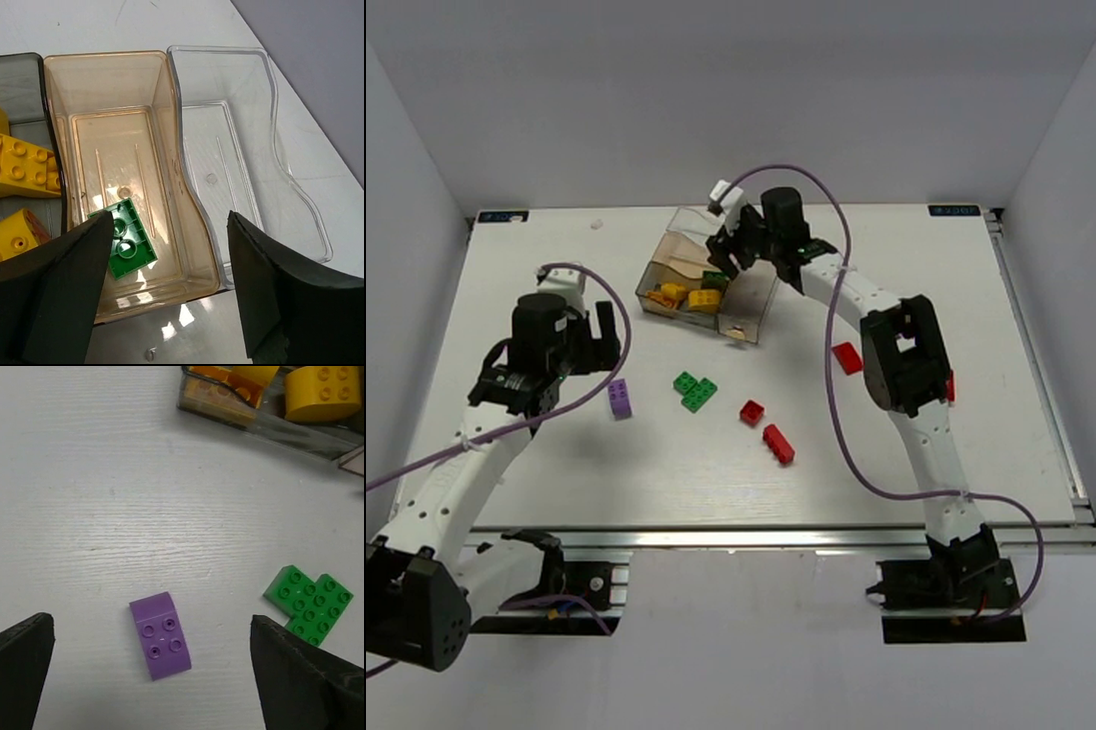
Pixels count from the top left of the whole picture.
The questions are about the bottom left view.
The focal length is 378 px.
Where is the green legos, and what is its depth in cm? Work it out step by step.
Location: (311, 605)
Opposite edges: (275, 578), (336, 621)
Apparent size = √((336 − 275)² + (621 − 578)²) = 75 px
Real size ≈ 6.6 cm
Distance from the camera = focal length × real size / apparent size = 378 × 6.6 / 75 = 33.3 cm
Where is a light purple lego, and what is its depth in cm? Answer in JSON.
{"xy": [161, 635], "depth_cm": 27.2}
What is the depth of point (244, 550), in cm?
32.6
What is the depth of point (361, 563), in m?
0.337
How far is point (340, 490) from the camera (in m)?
0.341
